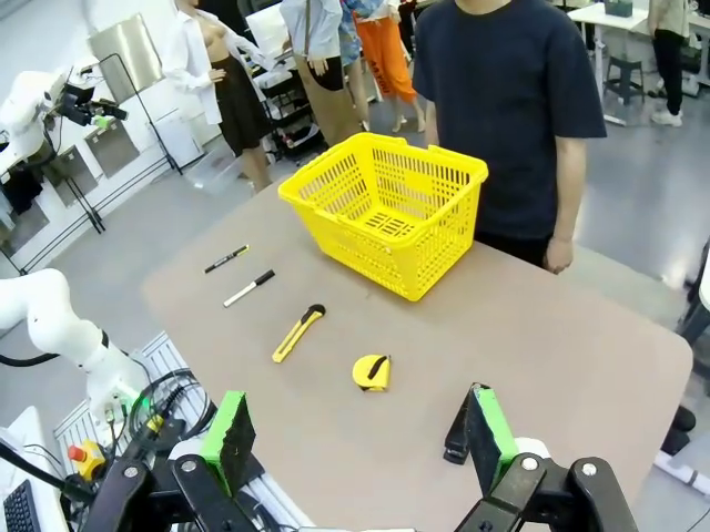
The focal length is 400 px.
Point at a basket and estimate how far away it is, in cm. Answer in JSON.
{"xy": [388, 207], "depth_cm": 95.0}
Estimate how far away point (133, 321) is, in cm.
236.2
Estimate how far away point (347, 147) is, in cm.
86.3
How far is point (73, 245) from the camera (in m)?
3.562
